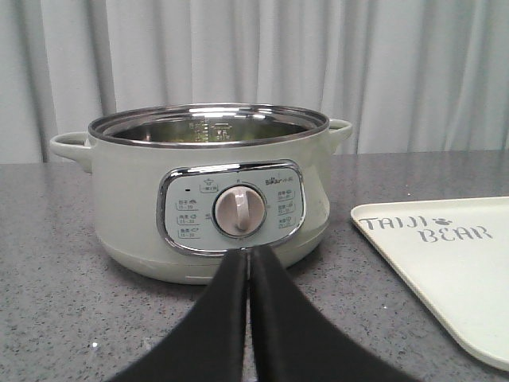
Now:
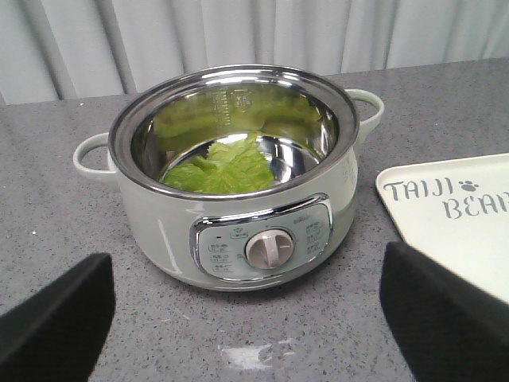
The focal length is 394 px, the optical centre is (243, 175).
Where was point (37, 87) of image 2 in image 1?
[25, 150]
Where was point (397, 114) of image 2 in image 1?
[369, 179]
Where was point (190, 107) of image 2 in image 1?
[172, 132]
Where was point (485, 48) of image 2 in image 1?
[445, 143]
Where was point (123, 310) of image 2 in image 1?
[69, 306]
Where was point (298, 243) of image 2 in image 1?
[270, 210]
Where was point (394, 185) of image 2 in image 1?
[368, 220]
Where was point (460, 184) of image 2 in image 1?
[434, 220]
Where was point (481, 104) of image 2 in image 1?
[446, 175]
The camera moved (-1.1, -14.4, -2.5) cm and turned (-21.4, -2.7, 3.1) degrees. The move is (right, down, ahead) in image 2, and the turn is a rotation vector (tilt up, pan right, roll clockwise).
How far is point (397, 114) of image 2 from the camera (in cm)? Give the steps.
Same point in image 1: (369, 179)
Lens distortion: small
With the camera's turn undone = (369, 179) rotated by (21.4, 2.7, -3.1) degrees = (396, 16)
Disparity in y = 16 - 114 = -98 px
Pixels from centre = 16 - 175 = -159 px
Depth = (focal length * move down - pixels from centre * move ahead) / disparity = (394 * (-14.4) - (-159) * (-2.5)) / (-98) = (-5673.6 - 397.5) / (-98) = -6071.1 / (-98) = 62.0 cm
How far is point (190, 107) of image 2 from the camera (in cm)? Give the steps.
Same point in image 1: (172, 132)
Lens distortion: small
With the camera's turn undone = (172, 132) rotated by (21.4, 2.7, -3.1) degrees = (177, -26)
Disparity in y = -26 - 107 = -133 px
Pixels from centre = -26 - 175 = -201 px
Depth = (focal length * move down - pixels from centre * move ahead) / disparity = (394 * (-14.4) - (-201) * (-2.5)) / (-133) = (-5673.6 - 502.5) / (-133) = -6176.1 / (-133) = 46.4 cm
